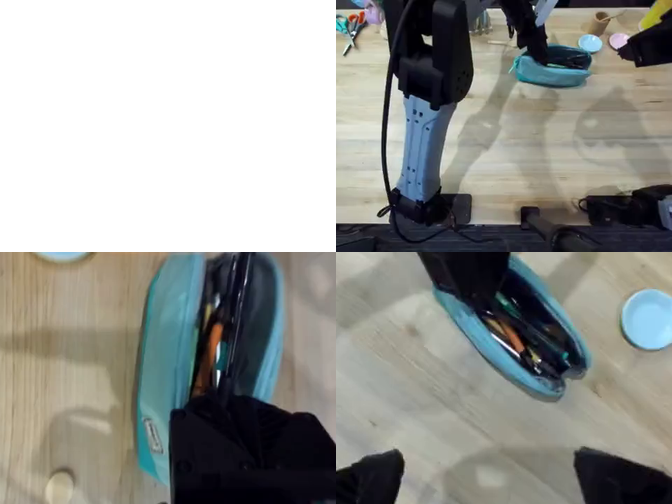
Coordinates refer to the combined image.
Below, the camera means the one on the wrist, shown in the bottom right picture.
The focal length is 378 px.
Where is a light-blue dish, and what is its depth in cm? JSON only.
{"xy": [652, 318], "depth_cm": 50.1}
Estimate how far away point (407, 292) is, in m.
0.496
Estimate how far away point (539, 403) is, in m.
0.503
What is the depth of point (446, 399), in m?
0.498
